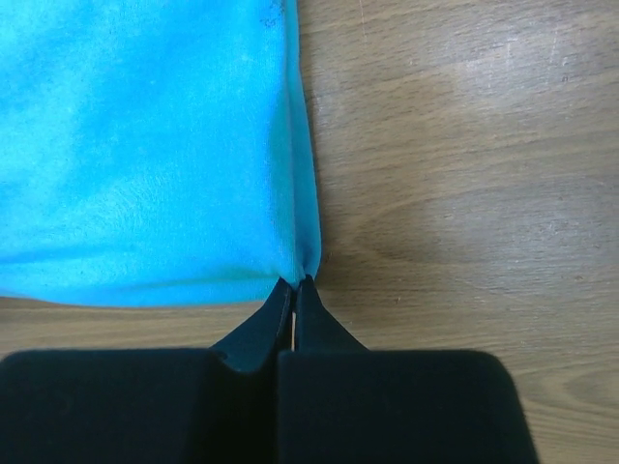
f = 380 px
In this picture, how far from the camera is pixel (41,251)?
17.5 centimeters
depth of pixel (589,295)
13.6 centimeters
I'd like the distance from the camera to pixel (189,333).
18.3 centimeters
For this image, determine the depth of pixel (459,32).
12.1 centimeters
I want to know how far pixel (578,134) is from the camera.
12.2 centimeters
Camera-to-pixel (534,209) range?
13.1 centimeters
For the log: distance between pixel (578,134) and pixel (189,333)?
17.8 centimeters
